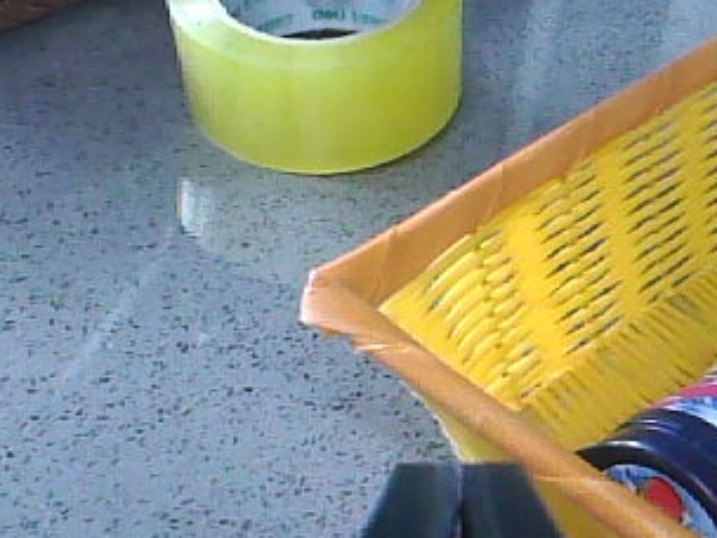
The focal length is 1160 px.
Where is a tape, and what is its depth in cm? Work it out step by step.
Pixel: (310, 86)
Opposite edges: (183, 73), (461, 20)
Apparent span = sqrt((461 - 183)^2 + (73 - 20)^2) = 283 px
True span: about 10.5 cm
Depth = focal length * true span / apparent span = 1160 * 10.5 / 283 = 43.0 cm
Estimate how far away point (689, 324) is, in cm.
37.8
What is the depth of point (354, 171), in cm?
44.3
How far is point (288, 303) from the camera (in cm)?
38.1
